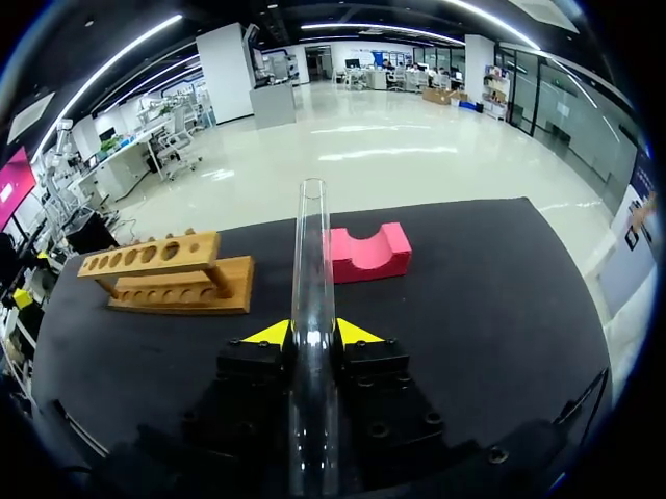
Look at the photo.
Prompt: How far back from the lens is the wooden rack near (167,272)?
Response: Looks like 6.0 in.

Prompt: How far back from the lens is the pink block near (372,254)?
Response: Looks like 8.5 in.

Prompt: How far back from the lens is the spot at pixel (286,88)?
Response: Looks like 112.0 in.

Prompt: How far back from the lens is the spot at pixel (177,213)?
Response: Looks like 71.3 in.

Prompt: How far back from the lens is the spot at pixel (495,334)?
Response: Looks like 6.1 in.

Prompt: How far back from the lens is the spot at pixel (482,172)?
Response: Looks like 74.6 in.

